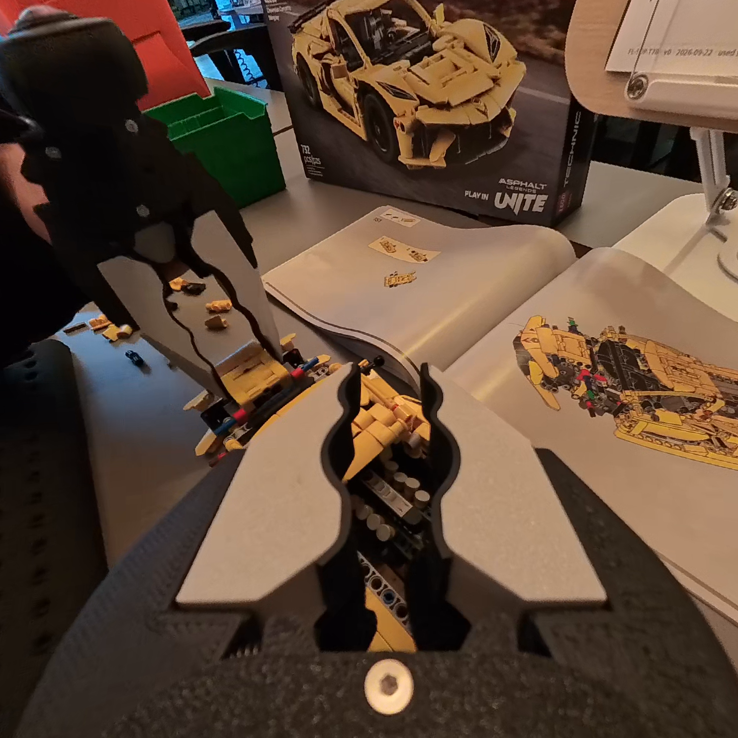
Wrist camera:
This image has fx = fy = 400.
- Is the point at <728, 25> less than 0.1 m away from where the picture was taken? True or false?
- False.
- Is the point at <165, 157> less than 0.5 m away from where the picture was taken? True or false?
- True.
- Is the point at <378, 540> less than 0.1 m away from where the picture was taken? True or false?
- False.
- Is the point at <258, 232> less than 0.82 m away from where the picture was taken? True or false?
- True.
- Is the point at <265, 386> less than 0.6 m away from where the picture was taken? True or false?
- True.
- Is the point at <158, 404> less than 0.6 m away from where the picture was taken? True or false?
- True.
